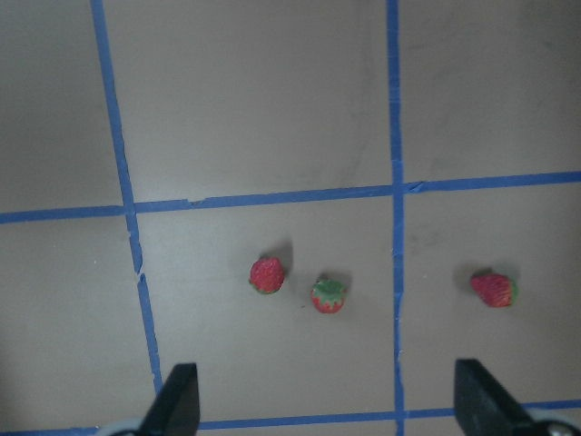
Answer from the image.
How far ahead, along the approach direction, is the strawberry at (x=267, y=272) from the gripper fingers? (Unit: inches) 8.2 in along the approach axis.
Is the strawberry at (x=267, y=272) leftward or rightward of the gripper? Left, judging by the image.
